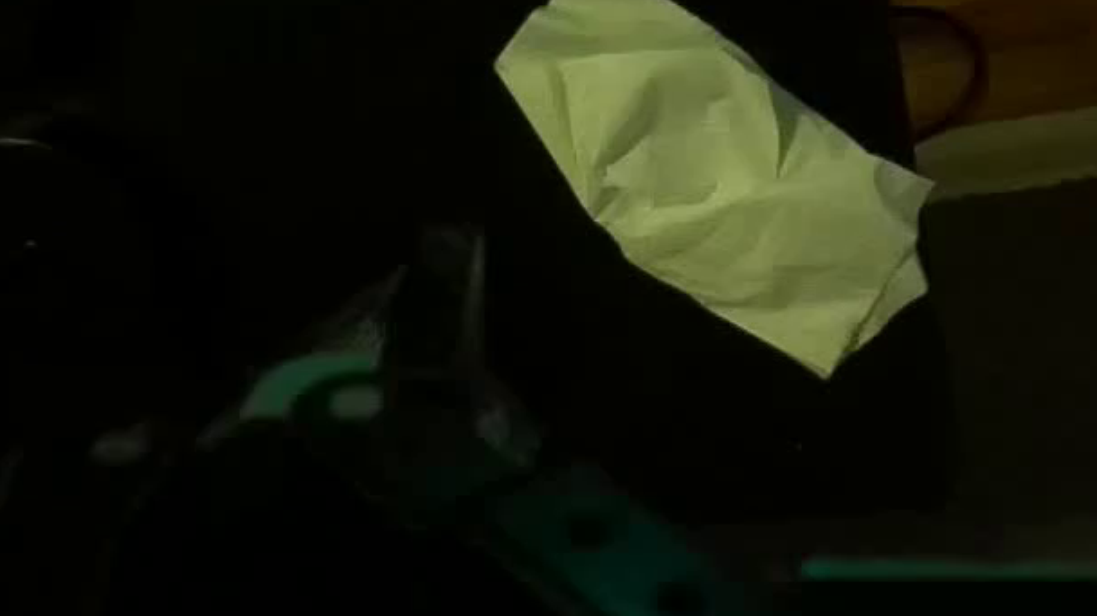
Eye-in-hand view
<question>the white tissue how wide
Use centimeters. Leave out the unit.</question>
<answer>11.0</answer>
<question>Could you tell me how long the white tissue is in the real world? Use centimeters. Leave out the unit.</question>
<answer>21.9</answer>
